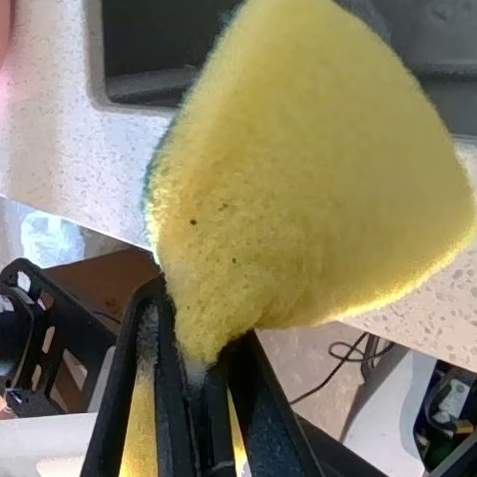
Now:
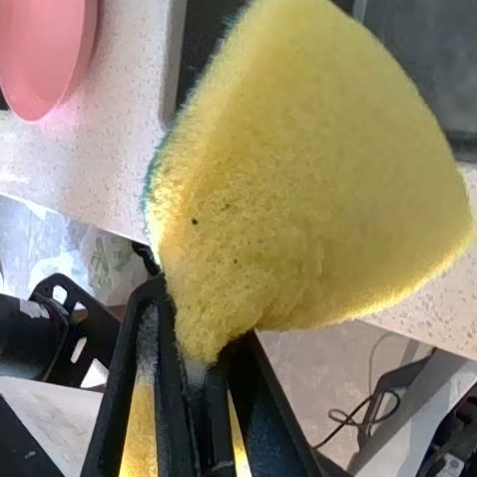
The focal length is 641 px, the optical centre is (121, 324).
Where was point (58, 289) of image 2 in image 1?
[21, 276]
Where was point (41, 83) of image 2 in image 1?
out of view
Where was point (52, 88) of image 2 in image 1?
out of view
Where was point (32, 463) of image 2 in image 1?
out of view
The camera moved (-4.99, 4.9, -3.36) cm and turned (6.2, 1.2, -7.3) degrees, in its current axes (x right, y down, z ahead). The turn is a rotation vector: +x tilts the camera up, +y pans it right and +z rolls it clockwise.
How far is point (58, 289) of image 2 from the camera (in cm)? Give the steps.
Same point in image 1: (21, 276)
Lens distortion: small
With the camera's turn undone = (21, 276) rotated by (-6.2, -1.2, 7.3) degrees = (10, 332)
Disparity in x = 10 − 58 = -48 px
Pixels from centre = 10 − 121 = -111 px
Depth = (focal length × move right − pixels from centre × move ahead) ÷ disparity = (641 × (-4.99) − (-111) × (-3.36)) ÷ (-48) = (-3198.59 − 372.96) ÷ (-48) = -3571.55 ÷ (-48) = 74.4 cm
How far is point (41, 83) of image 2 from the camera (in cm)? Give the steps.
Same point in image 1: out of view, so can't triangulate
Depth by eye ≈ 67.0 cm
